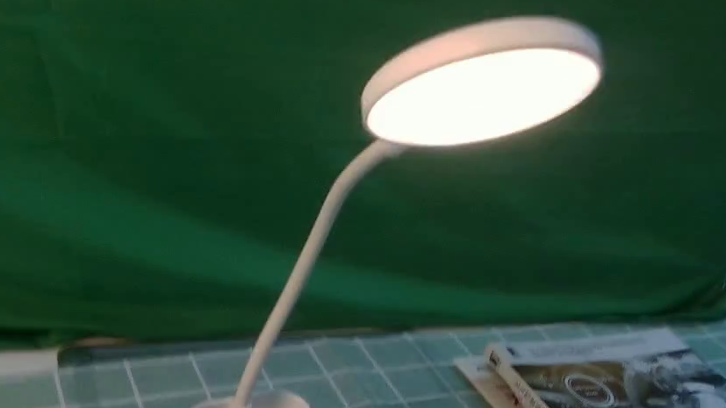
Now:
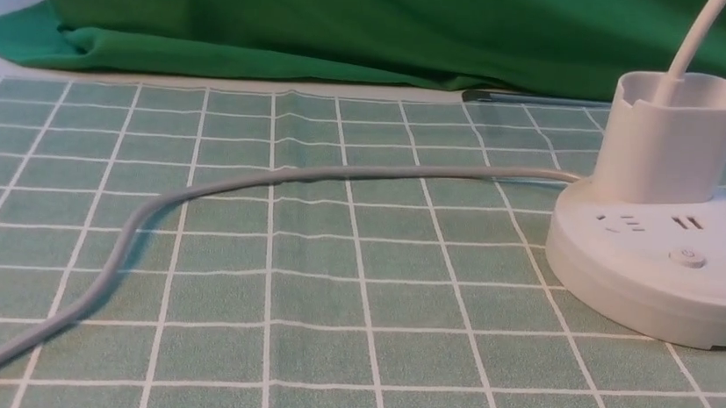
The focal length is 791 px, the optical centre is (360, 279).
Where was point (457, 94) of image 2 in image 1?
[52, 354]
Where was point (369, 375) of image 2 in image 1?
out of view
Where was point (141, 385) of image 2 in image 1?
out of view
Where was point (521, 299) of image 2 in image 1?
out of view
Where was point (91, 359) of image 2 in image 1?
out of view
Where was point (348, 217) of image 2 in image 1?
out of view
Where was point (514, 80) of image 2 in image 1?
[115, 334]
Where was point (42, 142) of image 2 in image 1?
out of view
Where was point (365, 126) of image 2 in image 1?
out of view
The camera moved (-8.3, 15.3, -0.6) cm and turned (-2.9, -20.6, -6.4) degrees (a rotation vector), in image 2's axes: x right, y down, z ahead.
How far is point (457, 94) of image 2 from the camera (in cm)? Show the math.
Same point in image 1: (52, 354)
Lens distortion: small
Without the rotation = (52, 354) rotated by (2.9, 20.6, 6.4) degrees = (347, 293)
Parallax in y = 293 - 94 = 199 px
Pixels from centre = 293 - 279 = 14 px
Depth = (focal length * move down - pixels from centre * move ahead) / parallax = (791 * 15.3 - 14 * (-0.6)) / 199 = (12102.3 - (-8.4)) / 199 = 12110.7 / 199 = 60.9 cm
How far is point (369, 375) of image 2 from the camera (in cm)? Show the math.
Same point in image 1: out of view, so can't triangulate
Depth by eye ≈ 34.3 cm
